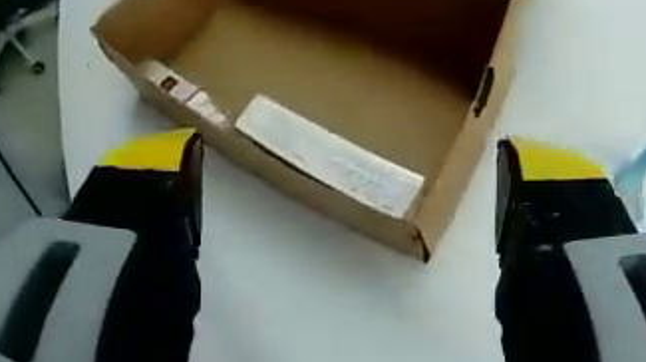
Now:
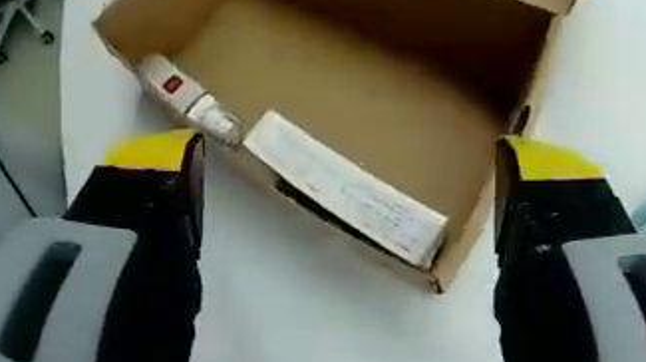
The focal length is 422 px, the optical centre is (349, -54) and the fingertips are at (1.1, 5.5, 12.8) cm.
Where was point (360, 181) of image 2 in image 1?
[343, 151]
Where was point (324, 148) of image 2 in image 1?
[309, 123]
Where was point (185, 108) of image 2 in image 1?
[182, 101]
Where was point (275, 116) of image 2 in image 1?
[263, 99]
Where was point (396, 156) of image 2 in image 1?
[374, 127]
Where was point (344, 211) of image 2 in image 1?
[329, 177]
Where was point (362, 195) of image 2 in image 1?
[346, 163]
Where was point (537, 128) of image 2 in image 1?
[507, 101]
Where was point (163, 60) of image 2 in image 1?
[159, 65]
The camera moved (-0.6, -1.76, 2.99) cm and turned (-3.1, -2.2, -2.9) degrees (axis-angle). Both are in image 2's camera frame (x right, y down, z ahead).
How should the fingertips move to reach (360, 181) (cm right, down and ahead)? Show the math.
Match in image 1: (343, 151)
Lens distortion: too large to triangulate
Depth by eye ≈ 18.3 cm
Right of the camera ≈ 0.6 cm
Down from the camera ≈ 11.5 cm
From the fingertips = (right, down, depth) - fingertips = (0.6, 11.5, 18.3) - (1.1, 5.5, 12.8) = (-0.5, 6.0, 5.5) cm
Would closing now pinch that exact spot? no
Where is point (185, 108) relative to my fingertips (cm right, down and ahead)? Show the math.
Match in image 1: (182, 101)
Lens distortion: noticeable, but triangulation still works here
With the camera's turn undone = (182, 101) rotated by (3.1, 2.2, 2.9) degrees = (196, 66)
Disparity in y = 66 - 108 = -42 px
Pixels from centre = 66 - (-54) = 120 px
Depth = (focal length × move down - pixels from centre × move ahead) / disparity = (422 × (-1.76) - 120 × 2.99) / (-42) = (-742.72 - 358.8) / (-42) = -1101.52 / (-42) = 26.2 cm
Right of the camera ≈ -11.4 cm
Down from the camera ≈ 11.2 cm
From the fingertips = (right, down, depth) - fingertips = (-11.4, 11.2, 26.2) - (1.1, 5.5, 12.8) = (-12.5, 5.7, 13.4) cm
Would closing now pinch that exact spot? no
